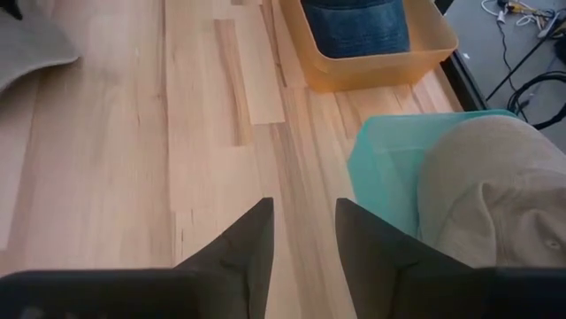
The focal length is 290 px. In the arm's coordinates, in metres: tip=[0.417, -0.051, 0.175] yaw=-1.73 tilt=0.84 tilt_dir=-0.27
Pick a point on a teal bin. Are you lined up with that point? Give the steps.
Teal bin: at (395, 138)
Going straight down, the gripper lands at: (269, 268)
Offset right in the picture ≈ 0.143 m
Offset up in the picture ≈ 0.143 m
Picture right, in the arm's axes = (cos(yaw), sin(yaw)) = (cos(-1.73), sin(-1.73)) = (-0.159, -0.987)
Picture up, in the arm's axes = (-sin(yaw), cos(yaw)) = (0.987, -0.159)
Move = offset right · picture right + offset up · picture up = 0.143 · (-0.159, -0.987) + 0.143 · (0.987, -0.159) = (0.118, -0.164) m
New position = tip + move = (0.417, -0.051) + (0.118, -0.164) = (0.535, -0.215) m
Length of the move = √(0.118² + (-0.164)²) = 0.202 m
Lined up (within 0.02 m)? 0.202 ≥ 0.02, so no
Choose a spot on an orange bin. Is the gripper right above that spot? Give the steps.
Orange bin: at (382, 70)
Going straight down, the gripper lands at: (269, 268)
Offset right in the picture ≈ 0.129 m
Offset up in the picture ≈ 0.224 m
Picture right, in the arm's axes = (cos(yaw), sin(yaw)) = (cos(-1.73), sin(-1.73)) = (-0.159, -0.987)
Picture up, in the arm's axes = (-sin(yaw), cos(yaw)) = (0.987, -0.159)
Move = offset right · picture right + offset up · picture up = 0.129 · (-0.159, -0.987) + 0.224 · (0.987, -0.159) = (0.201, -0.163) m
New position = tip + move = (0.417, -0.051) + (0.201, -0.163) = (0.618, -0.214) m
Length of the move = √(0.201² + (-0.163)²) = 0.259 m
Lined up (within 0.02 m)? 0.259 ≥ 0.02, so no
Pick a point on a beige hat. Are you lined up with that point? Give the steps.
Beige hat: at (492, 178)
Going straight down, the gripper lands at: (269, 268)
Offset right in the picture ≈ 0.174 m
Offset up in the picture ≈ 0.060 m
Picture right, in the arm's axes = (cos(yaw), sin(yaw)) = (cos(-1.73), sin(-1.73)) = (-0.159, -0.987)
Picture up, in the arm's axes = (-sin(yaw), cos(yaw)) = (0.987, -0.159)
Move = offset right · picture right + offset up · picture up = 0.174 · (-0.159, -0.987) + 0.060 · (0.987, -0.159) = (0.032, -0.181) m
New position = tip + move = (0.417, -0.051) + (0.032, -0.181) = (0.449, -0.232) m
Length of the move = √(0.032² + (-0.181)²) = 0.184 m
Lined up (within 0.02 m)? 0.184 ≥ 0.02, so no
